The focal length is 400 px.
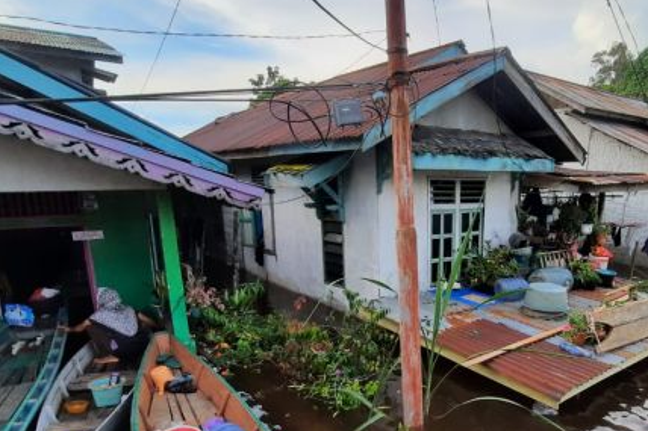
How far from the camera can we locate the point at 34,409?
5.09 meters

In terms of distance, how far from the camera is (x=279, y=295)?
10656 millimetres

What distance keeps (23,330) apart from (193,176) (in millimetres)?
4298

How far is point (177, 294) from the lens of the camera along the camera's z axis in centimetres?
656

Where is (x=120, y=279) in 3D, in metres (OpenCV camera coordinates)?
(-3.56, 1.22, 8.28)

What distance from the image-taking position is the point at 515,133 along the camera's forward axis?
30.7ft

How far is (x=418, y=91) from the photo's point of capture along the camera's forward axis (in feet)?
23.3

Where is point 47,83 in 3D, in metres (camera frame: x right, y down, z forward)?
(-3.15, -1.54, 5.70)

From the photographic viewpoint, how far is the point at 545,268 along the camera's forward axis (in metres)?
8.00

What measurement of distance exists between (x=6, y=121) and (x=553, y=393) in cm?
691

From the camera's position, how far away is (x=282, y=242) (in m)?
10.8

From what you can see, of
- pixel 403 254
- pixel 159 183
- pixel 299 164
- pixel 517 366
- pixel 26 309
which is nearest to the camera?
pixel 403 254

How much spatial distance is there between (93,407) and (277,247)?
605cm

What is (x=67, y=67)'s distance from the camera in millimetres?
12264

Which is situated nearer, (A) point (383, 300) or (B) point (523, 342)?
(B) point (523, 342)

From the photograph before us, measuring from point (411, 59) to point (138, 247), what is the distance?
7.57 m

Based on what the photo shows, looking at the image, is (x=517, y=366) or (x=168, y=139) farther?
(x=168, y=139)

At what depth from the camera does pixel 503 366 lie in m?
5.22

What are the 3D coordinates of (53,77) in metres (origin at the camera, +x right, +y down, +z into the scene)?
(-3.06, -1.60, 5.66)

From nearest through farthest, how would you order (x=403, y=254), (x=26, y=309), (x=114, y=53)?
(x=403, y=254) → (x=26, y=309) → (x=114, y=53)

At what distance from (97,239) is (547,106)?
9.22 m

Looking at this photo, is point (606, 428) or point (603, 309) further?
point (603, 309)

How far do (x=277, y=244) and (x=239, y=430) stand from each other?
7022 millimetres
